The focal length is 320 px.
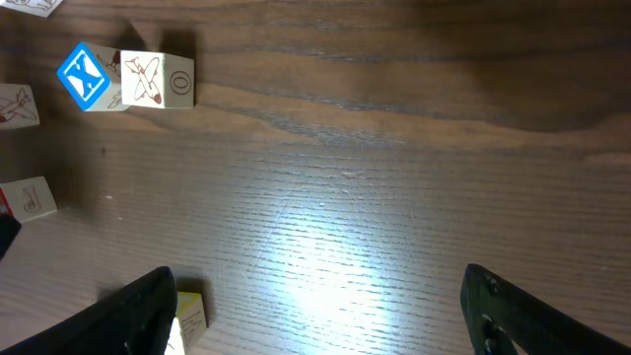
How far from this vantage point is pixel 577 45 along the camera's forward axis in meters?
0.150

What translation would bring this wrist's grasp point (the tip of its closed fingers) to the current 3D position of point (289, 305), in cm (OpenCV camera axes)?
(-1.6, 5.4, 12.5)

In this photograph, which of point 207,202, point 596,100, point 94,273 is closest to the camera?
point 596,100

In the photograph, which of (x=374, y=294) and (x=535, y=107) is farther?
(x=374, y=294)

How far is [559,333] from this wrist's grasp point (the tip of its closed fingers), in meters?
0.059

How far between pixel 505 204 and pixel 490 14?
0.322 feet

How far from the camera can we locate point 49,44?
22.5 centimetres

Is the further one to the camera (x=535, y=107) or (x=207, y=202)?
(x=207, y=202)

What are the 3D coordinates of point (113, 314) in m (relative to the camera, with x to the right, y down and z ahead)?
(-0.042, 0.029, 0.067)

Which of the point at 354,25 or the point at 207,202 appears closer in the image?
the point at 354,25

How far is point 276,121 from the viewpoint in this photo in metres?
0.195

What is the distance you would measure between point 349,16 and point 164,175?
0.159m

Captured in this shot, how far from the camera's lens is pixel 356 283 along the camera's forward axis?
0.204m

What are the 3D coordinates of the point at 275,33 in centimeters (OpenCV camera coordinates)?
(-2.1, -8.3, 18.5)

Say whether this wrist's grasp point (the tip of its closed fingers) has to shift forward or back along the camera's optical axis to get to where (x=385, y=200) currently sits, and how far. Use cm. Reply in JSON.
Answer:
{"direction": "forward", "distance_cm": 9.3}

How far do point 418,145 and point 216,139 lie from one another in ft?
0.411

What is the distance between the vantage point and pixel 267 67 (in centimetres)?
19.0

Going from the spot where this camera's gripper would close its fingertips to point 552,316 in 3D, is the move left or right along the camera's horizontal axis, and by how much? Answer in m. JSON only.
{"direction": "right", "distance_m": 0.049}

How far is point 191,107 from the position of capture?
204 mm

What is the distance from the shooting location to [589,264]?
0.550 feet

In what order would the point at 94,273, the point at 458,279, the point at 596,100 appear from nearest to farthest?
the point at 596,100
the point at 458,279
the point at 94,273

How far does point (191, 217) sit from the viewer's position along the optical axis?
22.5 cm

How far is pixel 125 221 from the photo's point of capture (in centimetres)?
24.1

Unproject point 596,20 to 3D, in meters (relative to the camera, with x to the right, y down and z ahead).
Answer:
(0.131, -0.072, 0.147)

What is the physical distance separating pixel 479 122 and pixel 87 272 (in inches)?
12.21

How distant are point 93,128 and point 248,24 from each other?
0.463 feet
